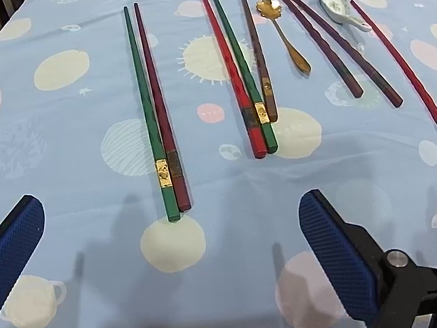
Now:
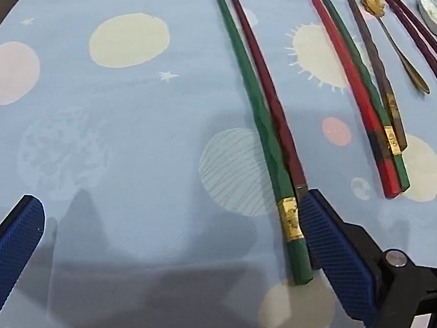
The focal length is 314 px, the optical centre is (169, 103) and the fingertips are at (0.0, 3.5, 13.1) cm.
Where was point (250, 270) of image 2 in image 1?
[133, 213]
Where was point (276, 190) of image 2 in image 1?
[154, 156]
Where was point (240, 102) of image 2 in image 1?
[134, 102]
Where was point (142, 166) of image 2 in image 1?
[64, 150]
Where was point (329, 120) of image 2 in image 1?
[204, 105]
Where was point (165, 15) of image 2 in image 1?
[88, 48]
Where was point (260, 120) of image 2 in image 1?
[146, 111]
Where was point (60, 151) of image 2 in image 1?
[13, 148]
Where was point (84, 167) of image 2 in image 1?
[28, 156]
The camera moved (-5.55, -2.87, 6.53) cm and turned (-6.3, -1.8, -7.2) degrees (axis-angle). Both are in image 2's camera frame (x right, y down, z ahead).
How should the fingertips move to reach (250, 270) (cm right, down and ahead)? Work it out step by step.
Same point in image 1: (133, 213)
Lens distortion: too large to triangulate
Depth ≈ 11.6 cm
Right of the camera ≈ 3.4 cm
Down from the camera ≈ 7.0 cm
Offset = (right, down, depth) - fingertips = (3.4, 7.0, 11.6) - (0.0, 3.5, 13.1) = (3.4, 3.5, -1.5) cm
Would the fingertips close on that exact spot? no
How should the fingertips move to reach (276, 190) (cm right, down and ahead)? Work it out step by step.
Same point in image 1: (154, 156)
Lens distortion: too large to triangulate
Depth ≈ 13.6 cm
Right of the camera ≈ 5.0 cm
Down from the camera ≈ 4.0 cm
Offset = (right, down, depth) - fingertips = (5.0, 4.0, 13.6) - (0.0, 3.5, 13.1) = (5.0, 0.5, 0.5) cm
Would the fingertips close on that exact spot? no
